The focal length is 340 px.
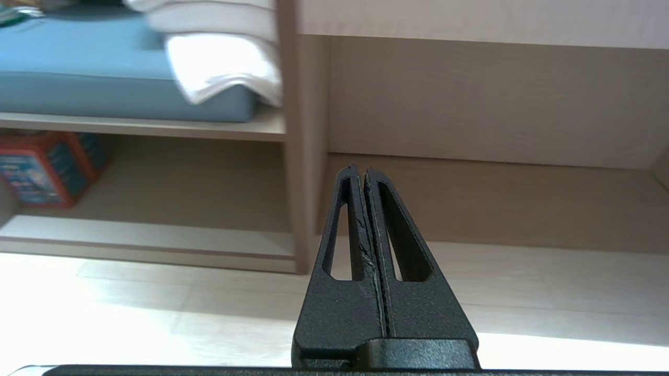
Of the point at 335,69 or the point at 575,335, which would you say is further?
the point at 335,69

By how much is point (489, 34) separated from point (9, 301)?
1.151m

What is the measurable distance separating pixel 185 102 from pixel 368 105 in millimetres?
641

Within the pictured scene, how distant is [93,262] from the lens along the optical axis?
88.0cm

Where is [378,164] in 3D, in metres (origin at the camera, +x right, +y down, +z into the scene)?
(0.140, -0.085, 1.158)

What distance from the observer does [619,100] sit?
102.7cm

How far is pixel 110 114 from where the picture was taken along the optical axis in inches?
24.22

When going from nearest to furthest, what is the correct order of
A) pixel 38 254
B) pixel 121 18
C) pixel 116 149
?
pixel 121 18, pixel 38 254, pixel 116 149

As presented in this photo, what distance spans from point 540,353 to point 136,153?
4.099 feet

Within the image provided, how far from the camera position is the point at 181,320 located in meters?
0.775

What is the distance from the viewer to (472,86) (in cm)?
103.4

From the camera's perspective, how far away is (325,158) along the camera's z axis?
3.512 ft

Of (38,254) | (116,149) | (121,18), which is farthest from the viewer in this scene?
(116,149)

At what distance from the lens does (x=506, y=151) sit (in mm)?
1172

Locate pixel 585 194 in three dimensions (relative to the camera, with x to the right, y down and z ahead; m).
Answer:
(0.807, 0.016, 1.092)

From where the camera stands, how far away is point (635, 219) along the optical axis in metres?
1.017

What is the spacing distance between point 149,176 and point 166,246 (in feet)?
0.955

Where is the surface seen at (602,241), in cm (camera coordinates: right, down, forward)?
(75.8, 14.9, 95.9)

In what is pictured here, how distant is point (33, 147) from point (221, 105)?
59.1cm

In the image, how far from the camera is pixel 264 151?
110.8cm

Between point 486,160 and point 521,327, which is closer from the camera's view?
point 521,327

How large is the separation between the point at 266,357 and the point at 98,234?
0.542m

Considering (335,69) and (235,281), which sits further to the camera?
(335,69)
